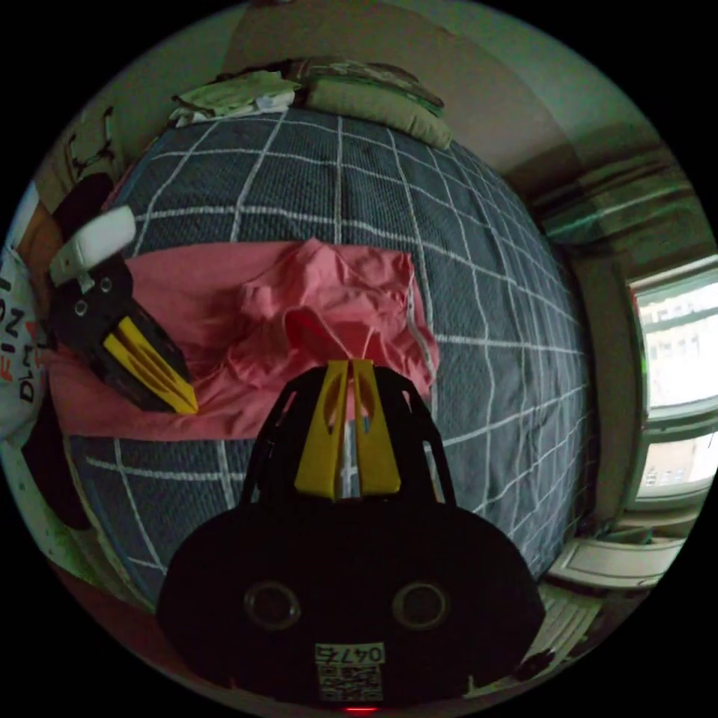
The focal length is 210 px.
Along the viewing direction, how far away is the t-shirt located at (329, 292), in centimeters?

27.9 centimeters from the camera.

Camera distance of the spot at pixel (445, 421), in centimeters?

Depth: 34.9 centimeters.

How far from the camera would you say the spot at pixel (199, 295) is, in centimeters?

21.9 centimeters, roughly.

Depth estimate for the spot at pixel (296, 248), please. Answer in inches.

It's about 10.6 inches away.

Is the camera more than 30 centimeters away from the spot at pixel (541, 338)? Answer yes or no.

yes

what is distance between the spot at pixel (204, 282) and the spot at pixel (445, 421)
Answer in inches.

17.2 inches or so.

